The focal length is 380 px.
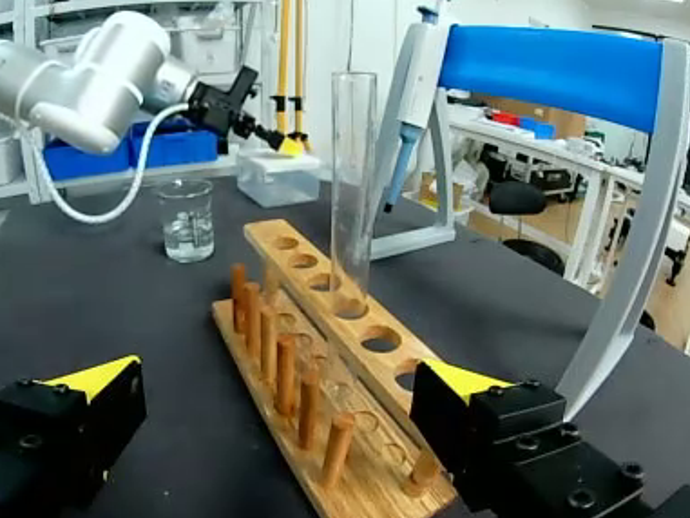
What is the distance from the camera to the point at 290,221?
1.751 ft

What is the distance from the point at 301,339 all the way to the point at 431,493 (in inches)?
6.07

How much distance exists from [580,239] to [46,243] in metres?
1.94

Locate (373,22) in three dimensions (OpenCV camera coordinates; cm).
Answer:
(27.7, -172.5, 244.0)

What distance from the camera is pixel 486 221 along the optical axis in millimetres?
2734

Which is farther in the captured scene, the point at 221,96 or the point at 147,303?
the point at 221,96

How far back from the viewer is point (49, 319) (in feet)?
0.92

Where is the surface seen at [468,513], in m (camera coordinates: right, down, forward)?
(0.078, 0.148, 0.179)

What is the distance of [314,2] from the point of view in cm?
213.7

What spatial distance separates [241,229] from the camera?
0.50 meters

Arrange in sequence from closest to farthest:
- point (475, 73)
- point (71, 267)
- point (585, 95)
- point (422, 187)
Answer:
point (585, 95), point (475, 73), point (71, 267), point (422, 187)

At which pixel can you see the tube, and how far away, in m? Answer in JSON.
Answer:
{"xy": [352, 185], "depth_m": 0.178}

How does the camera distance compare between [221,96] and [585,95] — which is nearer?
[585,95]

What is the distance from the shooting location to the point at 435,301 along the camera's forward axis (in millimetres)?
380

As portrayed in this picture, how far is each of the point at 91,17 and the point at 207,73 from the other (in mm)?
817

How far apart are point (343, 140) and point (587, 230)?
182.8 centimetres

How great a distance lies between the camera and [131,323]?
0.30 m

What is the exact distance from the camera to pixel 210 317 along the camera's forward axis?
1.075ft
